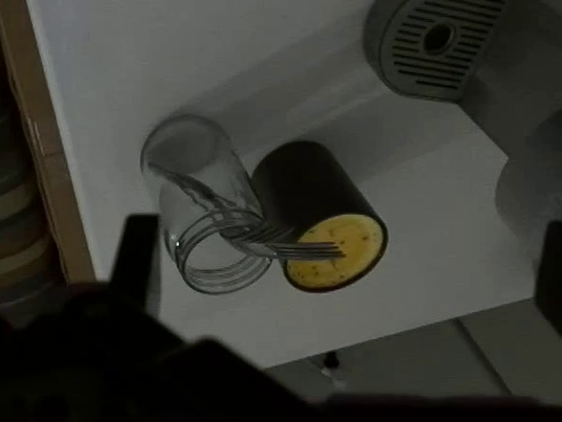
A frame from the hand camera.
Prompt: So is the spot at column 73, row 103 further from the camera than 10 in, would you say? Write 1 for yes and 0 for no.
Response: 1

Prompt: In this photo, does the spot at column 253, row 351 lie less than 20 in from the point the shot was taken from? Write 1 for yes and 0 for no.
Response: 0

Prompt: Which of these two is further from the camera: the spot at column 232, row 133, the spot at column 457, row 282?
Response: For the spot at column 232, row 133 versus the spot at column 457, row 282, the deeper object is the spot at column 457, row 282.

Prompt: Please estimate how far the spot at column 253, row 351 lies from the spot at column 232, row 133. Give it in inches.
Response: The spot at column 253, row 351 and the spot at column 232, row 133 are 11.5 in apart.

Prompt: how far away is the spot at column 299, row 283 from the camera in this shot
Give it in inches.
Response: The depth of the spot at column 299, row 283 is 22.5 in.

